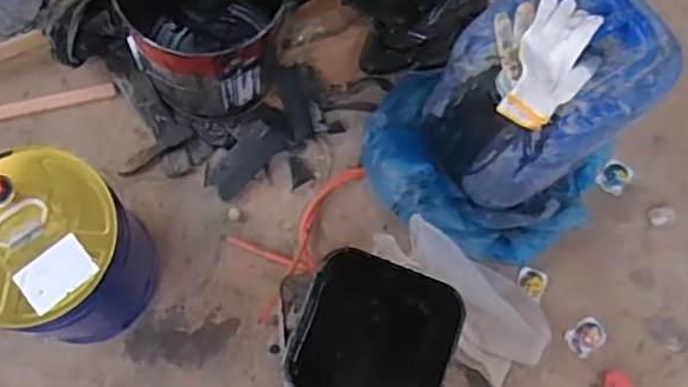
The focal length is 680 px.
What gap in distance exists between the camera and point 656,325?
1.317 metres

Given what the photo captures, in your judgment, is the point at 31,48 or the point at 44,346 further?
the point at 31,48

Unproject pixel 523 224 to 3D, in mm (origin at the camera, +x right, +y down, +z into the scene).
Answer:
(326, 54, 1285)

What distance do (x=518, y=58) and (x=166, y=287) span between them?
2.438ft

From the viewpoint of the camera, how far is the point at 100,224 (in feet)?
3.095

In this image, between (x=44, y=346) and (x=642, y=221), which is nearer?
(x=44, y=346)

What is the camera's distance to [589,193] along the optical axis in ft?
4.544

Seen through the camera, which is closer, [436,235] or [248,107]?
[436,235]

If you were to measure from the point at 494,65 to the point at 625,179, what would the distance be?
0.502 metres

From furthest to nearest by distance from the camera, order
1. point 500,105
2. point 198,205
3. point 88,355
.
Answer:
point 198,205, point 88,355, point 500,105

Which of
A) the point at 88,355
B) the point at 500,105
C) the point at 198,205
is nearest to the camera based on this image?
the point at 500,105

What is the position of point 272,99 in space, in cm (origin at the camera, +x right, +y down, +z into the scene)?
(-14.8, -19.3, 138.1)

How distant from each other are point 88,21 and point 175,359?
2.158 feet

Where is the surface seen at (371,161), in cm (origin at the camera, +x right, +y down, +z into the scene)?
(5.0, -6.1, 130.5)

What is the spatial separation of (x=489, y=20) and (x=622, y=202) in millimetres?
541

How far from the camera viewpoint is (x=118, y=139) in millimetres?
1341

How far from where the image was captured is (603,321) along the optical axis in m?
1.322

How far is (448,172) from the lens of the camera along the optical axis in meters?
1.330

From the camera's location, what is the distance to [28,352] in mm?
1211

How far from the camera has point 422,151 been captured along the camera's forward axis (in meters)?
1.304

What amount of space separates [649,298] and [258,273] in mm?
731

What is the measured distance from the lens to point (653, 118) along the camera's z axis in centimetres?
146.6

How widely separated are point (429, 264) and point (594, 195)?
1.264 ft
